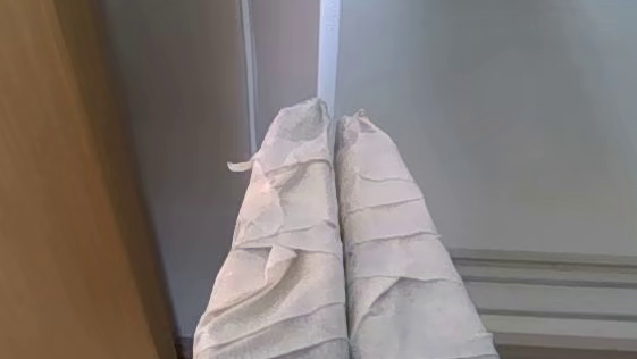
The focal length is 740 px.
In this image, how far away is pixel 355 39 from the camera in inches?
41.30

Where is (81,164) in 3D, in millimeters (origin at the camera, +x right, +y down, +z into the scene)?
(-114, -7, 343)

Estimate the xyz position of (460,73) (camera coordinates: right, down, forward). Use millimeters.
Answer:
(192, -146, 1032)

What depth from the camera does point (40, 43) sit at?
28.7 cm

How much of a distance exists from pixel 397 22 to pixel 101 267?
751 mm

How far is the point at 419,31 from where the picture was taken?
1065 mm

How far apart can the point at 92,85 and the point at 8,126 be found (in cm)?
4.2

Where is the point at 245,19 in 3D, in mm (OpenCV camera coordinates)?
(-44, -94, 431)

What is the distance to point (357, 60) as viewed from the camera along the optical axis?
1.027 m

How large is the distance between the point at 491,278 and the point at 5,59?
68.2cm

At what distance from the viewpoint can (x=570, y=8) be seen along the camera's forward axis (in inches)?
44.53

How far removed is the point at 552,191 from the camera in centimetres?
94.6

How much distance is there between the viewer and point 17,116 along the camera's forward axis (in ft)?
1.039

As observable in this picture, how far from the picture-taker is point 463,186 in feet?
3.083

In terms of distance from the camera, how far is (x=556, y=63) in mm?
1075

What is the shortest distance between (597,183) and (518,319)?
0.760 feet
